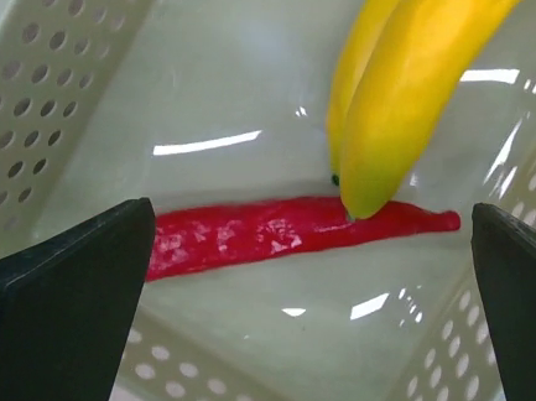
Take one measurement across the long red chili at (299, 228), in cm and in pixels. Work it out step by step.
Actual size ~ 2.3 cm
Edges: (295, 198), (303, 251)
Size in pixels = sqrt((303 - 295)**2 + (251 - 198)**2) = 54 px
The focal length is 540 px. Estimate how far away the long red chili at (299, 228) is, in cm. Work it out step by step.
Depth = focal length * actual size / size in pixels = 540 * 2.3 / 54 = 23.0 cm
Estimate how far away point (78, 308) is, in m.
0.104
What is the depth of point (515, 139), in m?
0.248
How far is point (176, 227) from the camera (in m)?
0.234
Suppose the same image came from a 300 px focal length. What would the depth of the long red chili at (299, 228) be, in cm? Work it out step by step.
Depth = focal length * actual size / size in pixels = 300 * 2.3 / 54 = 12.8 cm
